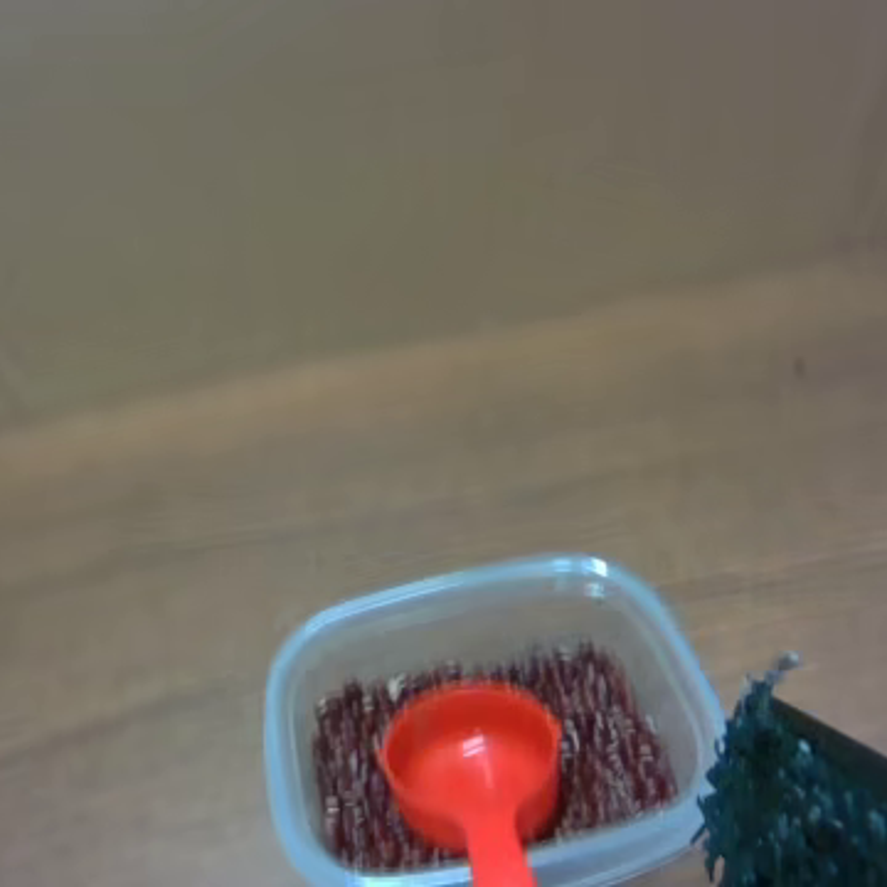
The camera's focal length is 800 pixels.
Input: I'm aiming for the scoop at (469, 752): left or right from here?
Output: Right.
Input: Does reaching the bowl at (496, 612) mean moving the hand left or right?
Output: Right.
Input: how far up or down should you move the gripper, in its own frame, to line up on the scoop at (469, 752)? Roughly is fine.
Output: Down by 0.17 meters.
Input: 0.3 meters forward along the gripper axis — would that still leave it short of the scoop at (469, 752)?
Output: No.
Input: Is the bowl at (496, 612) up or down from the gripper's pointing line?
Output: Down.
